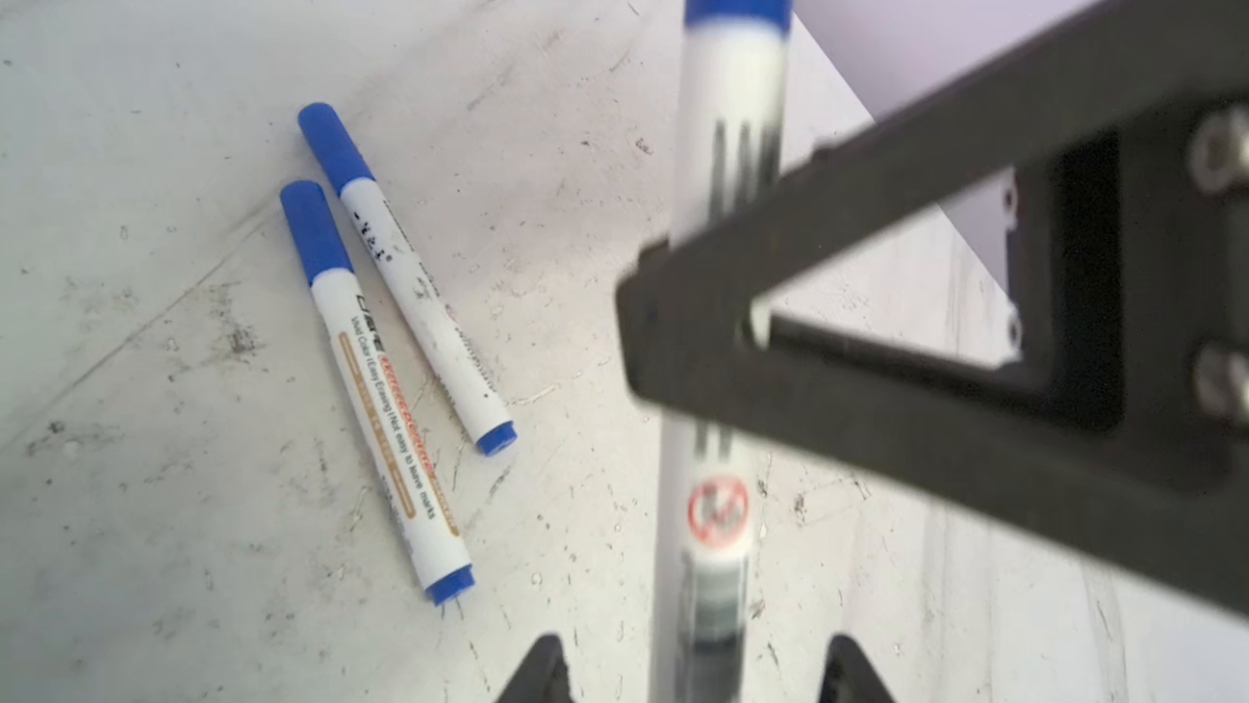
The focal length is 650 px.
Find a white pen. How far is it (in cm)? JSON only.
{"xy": [421, 511], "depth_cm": 18.9}
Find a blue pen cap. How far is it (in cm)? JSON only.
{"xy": [460, 580], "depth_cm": 18.7}
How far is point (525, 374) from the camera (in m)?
0.246
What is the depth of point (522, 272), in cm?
26.9
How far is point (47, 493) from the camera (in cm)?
15.7
